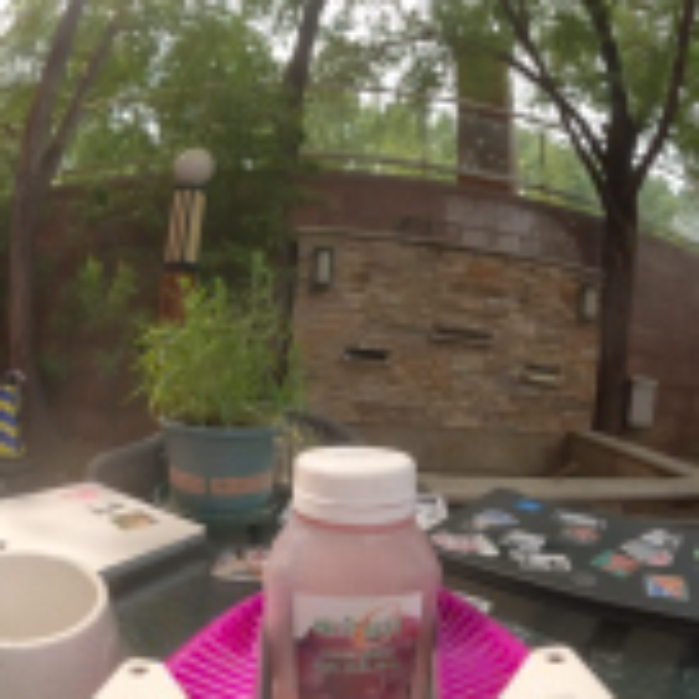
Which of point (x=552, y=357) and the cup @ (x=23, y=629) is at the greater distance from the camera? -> That would be point (x=552, y=357).
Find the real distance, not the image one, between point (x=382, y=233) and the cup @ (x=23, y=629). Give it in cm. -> 315.2 centimeters or so.
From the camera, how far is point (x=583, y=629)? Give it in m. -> It's about 0.266 meters away.
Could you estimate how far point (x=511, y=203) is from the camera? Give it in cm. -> The camera is 331.9 centimeters from point (x=511, y=203).
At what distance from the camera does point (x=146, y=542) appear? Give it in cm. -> Point (x=146, y=542) sits about 35.0 centimeters away.
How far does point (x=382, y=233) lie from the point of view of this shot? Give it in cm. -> It's about 311.9 centimeters away.
